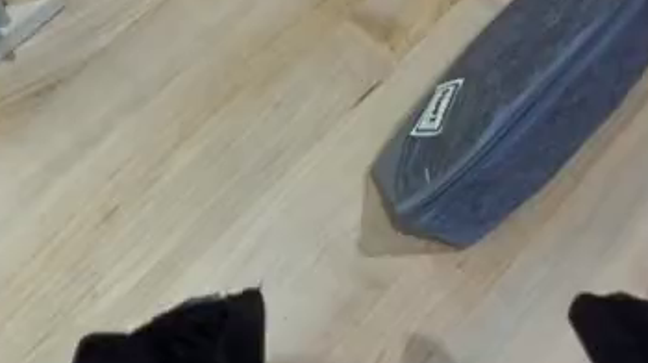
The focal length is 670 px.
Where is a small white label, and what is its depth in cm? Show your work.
Position in the image: (430, 123)
Endpoints: (425, 135), (452, 80)
Apparent span = sqrt((452 - 425)**2 + (135 - 80)**2) = 61 px
Actual span ~ 3.6 cm
Distance = focal length * actual span / apparent span = 670 * 3.6 / 61 = 39.5 cm
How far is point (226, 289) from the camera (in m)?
0.38
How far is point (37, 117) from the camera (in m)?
0.40
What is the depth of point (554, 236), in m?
0.41
